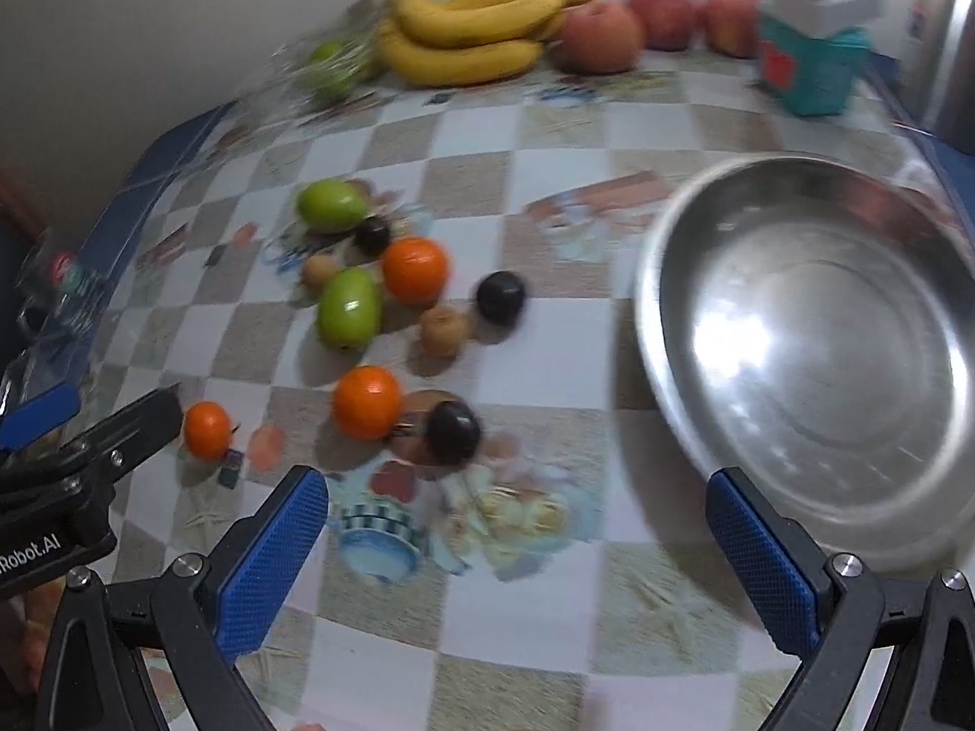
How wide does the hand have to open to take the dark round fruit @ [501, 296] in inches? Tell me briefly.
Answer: Looks like 1.0 inches.
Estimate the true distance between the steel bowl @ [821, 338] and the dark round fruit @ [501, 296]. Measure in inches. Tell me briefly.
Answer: It comes to 6.8 inches.
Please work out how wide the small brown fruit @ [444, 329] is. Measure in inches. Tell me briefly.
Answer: 1.0 inches
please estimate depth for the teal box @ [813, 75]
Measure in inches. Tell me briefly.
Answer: It's about 9.4 inches away.
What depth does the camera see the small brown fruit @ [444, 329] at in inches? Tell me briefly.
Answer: 8.6 inches or so.
